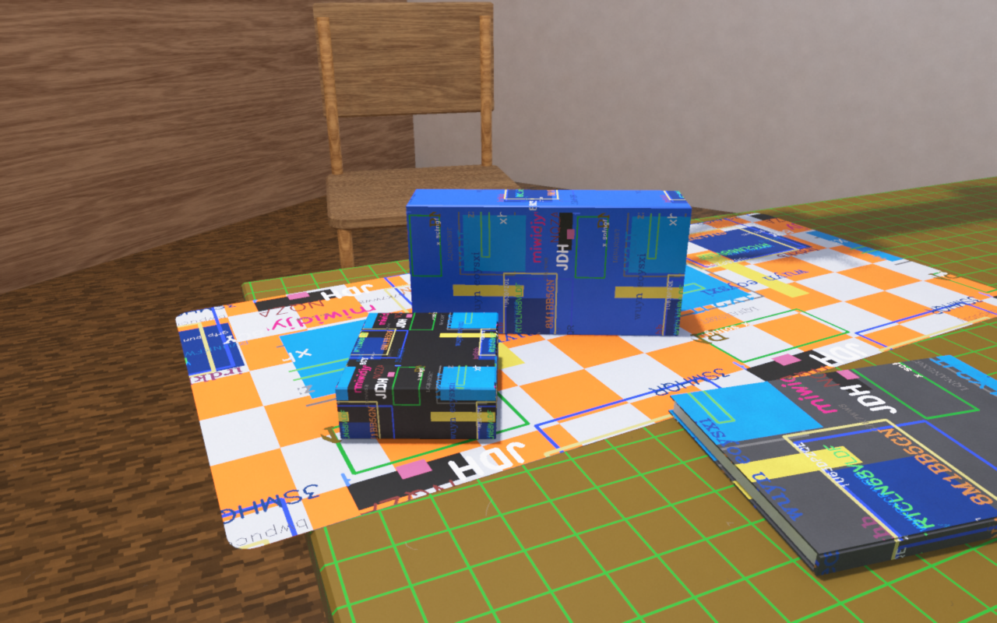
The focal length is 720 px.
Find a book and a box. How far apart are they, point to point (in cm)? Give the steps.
Book: at (859, 457), depth: about 32.0 cm
Box: at (551, 258), depth: about 43.9 cm
Gap in the image plane: about 16.1 cm
Depth gap = 43.9 - 32.0 = 11.9 cm
Total distance = sqrt(gap in the image plane^2 + depth gap^2) = sqrt(16.1^2 + 11.9^2) = 20.0 cm
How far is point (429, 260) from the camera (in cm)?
44.3
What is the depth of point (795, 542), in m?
0.282
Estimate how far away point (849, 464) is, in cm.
31.5
